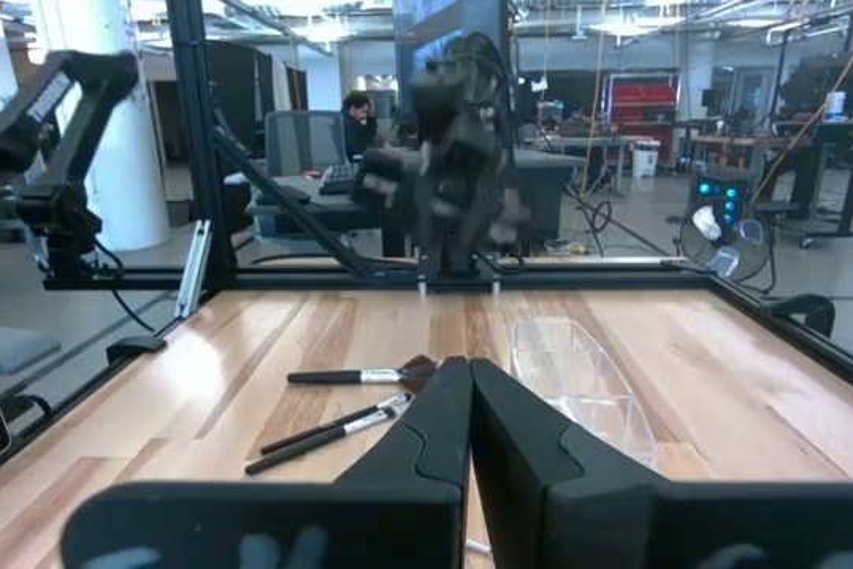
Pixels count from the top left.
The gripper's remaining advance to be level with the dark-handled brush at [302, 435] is 24.0 cm.
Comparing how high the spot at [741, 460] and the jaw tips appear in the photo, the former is lower.
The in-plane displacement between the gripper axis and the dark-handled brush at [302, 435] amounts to 10.3 cm to the left and 19.5 cm down.
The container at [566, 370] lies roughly 43.4 cm from the fingertips.
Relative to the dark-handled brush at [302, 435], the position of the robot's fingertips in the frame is higher.
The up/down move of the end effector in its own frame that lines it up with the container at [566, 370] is 20.5 cm down.
